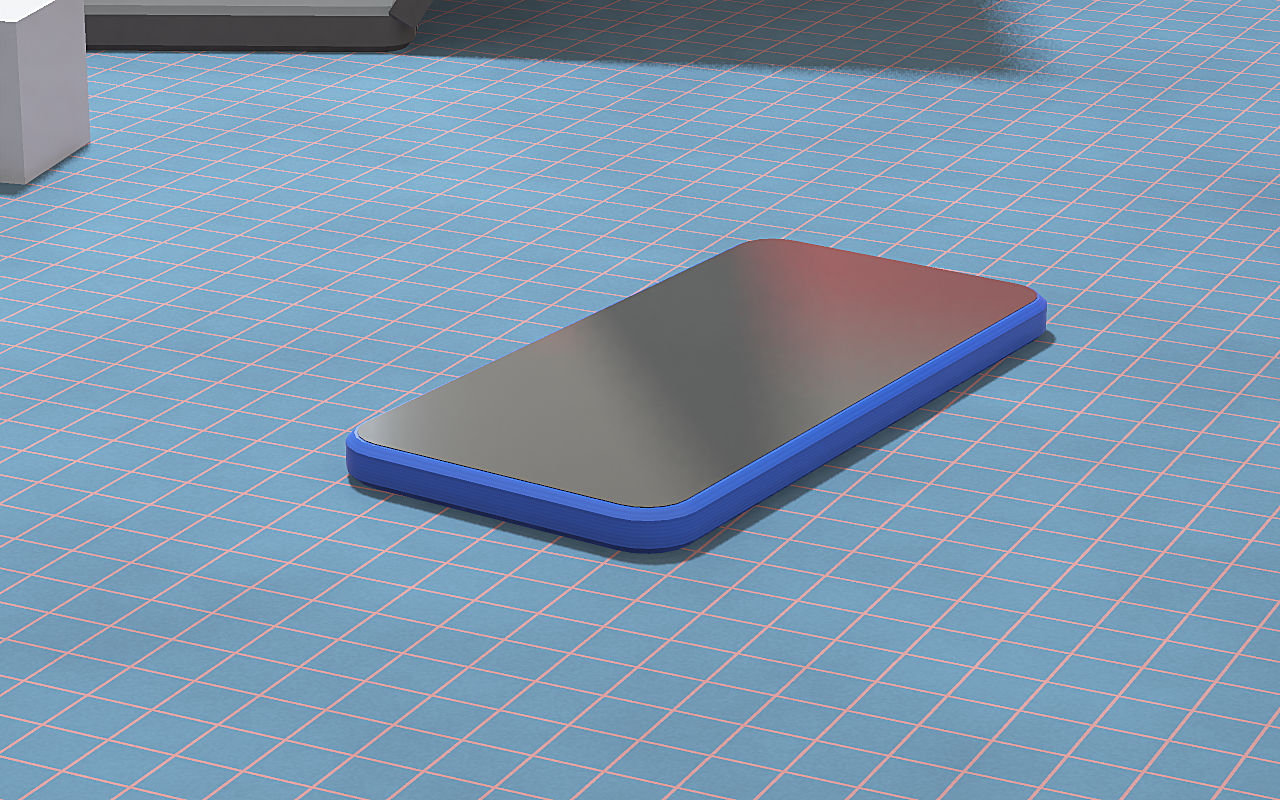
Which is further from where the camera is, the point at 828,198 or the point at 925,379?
the point at 828,198

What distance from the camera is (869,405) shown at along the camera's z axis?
2.067 ft

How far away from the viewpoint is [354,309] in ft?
2.304

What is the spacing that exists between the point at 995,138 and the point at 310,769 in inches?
14.37

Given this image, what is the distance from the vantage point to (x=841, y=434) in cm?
62.1

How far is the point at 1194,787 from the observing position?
0.501 metres

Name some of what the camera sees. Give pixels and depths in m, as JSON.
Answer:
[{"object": "phone", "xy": [696, 394], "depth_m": 0.632}]

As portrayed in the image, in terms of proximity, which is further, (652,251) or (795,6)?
(795,6)

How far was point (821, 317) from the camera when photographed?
67.3cm

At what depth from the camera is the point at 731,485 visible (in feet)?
1.943

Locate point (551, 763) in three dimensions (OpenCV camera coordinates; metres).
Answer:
(-0.013, 0.053, 0.507)

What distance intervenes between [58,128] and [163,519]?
0.226m

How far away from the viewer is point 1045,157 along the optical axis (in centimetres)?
81.0

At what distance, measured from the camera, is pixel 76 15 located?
803mm

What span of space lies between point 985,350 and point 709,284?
0.060m

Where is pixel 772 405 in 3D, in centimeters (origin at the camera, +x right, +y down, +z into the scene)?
(2.4, 0.1, 62.6)

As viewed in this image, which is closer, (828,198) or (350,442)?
(350,442)

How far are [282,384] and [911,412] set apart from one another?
11.9cm
